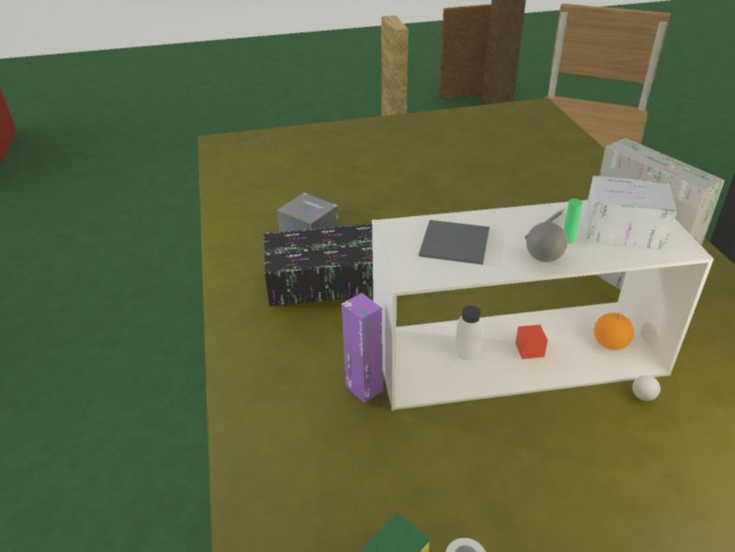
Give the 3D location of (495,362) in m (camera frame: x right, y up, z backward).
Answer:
(0.215, -0.145, -1.102)

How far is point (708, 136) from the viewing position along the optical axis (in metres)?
3.592

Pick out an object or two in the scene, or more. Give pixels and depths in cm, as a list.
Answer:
- box [307,214]: 135.9 cm

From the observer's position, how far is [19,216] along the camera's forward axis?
3.069 meters

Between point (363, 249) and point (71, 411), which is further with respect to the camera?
point (71, 411)

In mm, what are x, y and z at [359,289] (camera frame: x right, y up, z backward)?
(-15, -25, -1241)

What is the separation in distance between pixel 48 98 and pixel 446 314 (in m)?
3.877

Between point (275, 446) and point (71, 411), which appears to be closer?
point (275, 446)

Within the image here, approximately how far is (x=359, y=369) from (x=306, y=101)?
3323mm

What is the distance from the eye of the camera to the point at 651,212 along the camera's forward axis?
0.924m

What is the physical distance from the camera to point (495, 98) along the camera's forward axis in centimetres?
390.1

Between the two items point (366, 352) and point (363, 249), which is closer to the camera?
point (366, 352)

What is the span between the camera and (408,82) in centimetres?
429.5

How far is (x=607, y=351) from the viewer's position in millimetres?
1117

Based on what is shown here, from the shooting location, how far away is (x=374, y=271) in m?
1.076

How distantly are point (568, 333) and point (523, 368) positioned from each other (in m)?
0.126

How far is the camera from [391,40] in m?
2.835

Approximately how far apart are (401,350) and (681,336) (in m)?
0.444
